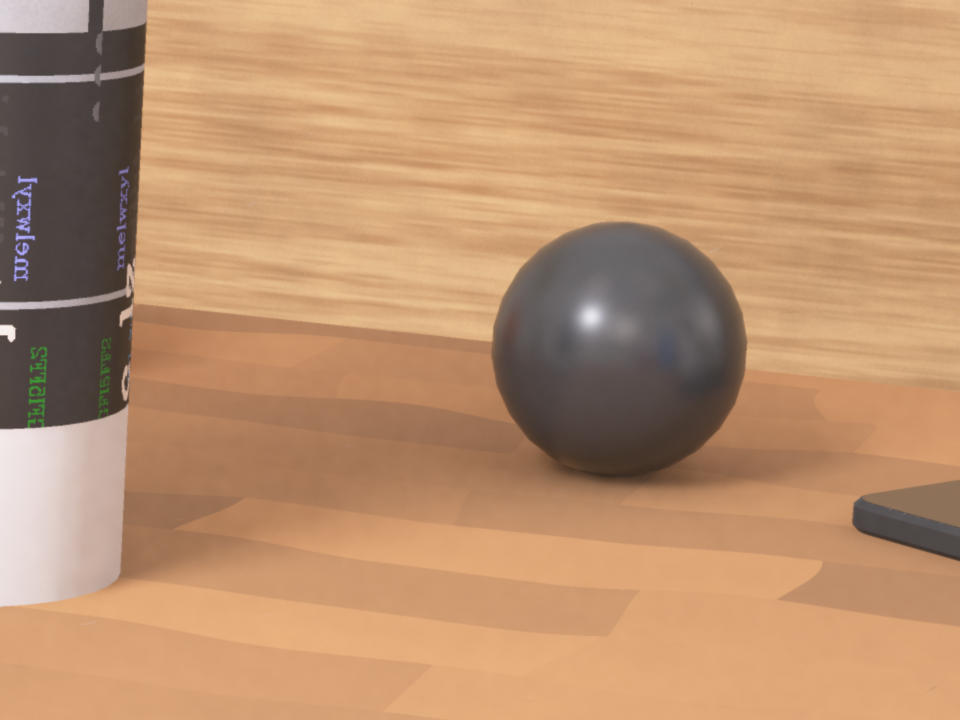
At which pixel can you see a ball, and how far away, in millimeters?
(619, 349), 1046 millimeters

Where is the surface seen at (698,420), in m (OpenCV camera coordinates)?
(0.056, 0.016, 1.059)

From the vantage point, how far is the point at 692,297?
105.4cm

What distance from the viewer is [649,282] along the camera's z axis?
1.051m

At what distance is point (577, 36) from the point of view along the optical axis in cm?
137.4

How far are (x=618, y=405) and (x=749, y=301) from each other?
33.2cm

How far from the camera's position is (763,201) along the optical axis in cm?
136.8

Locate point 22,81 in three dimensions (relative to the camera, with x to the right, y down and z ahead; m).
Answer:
(-0.099, -0.060, 0.890)

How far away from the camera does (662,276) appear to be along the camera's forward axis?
1.053 metres

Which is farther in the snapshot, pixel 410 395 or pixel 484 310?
pixel 484 310

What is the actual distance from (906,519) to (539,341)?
0.105 m

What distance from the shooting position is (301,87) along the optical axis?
140.0 cm

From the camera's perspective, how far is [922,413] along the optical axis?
119.1 centimetres

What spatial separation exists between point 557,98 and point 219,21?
12.0 centimetres

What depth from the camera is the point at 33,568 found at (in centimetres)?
91.4

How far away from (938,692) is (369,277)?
1.780ft

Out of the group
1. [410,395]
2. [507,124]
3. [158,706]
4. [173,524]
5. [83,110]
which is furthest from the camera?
[507,124]

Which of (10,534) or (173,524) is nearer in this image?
(10,534)
